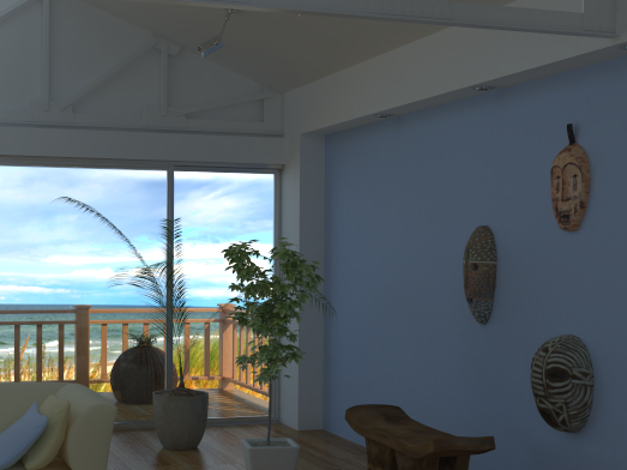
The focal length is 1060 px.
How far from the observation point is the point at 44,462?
4.53 m

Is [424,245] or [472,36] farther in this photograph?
[424,245]

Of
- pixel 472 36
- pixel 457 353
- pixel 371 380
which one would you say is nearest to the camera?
pixel 472 36

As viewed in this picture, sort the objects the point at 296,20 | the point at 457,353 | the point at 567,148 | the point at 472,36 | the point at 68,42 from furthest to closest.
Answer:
the point at 68,42 → the point at 296,20 → the point at 457,353 → the point at 472,36 → the point at 567,148

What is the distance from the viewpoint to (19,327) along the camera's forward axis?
7485 mm

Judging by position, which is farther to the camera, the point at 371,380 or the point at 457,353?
the point at 371,380

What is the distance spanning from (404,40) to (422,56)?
200 mm

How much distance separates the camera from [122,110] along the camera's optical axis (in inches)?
308

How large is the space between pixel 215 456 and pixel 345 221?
193 centimetres

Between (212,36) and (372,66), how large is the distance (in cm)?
132

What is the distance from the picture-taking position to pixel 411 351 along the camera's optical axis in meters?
6.66

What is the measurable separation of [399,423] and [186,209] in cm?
307

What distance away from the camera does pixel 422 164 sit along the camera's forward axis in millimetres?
6570

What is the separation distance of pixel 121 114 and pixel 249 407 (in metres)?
2.44

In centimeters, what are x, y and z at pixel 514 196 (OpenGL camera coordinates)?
(104, 20, -563)

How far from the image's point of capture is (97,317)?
25.3 ft

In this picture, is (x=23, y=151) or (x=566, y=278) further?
(x=23, y=151)

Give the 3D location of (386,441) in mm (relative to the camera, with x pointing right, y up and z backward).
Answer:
(357, -1016, -5246)

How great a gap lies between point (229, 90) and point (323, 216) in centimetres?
121

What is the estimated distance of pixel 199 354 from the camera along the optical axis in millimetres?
8043

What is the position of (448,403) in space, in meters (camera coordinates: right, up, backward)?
(0.78, -0.98, -6.23)

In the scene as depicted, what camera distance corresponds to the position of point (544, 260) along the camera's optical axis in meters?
5.38

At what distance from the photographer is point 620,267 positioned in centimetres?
484
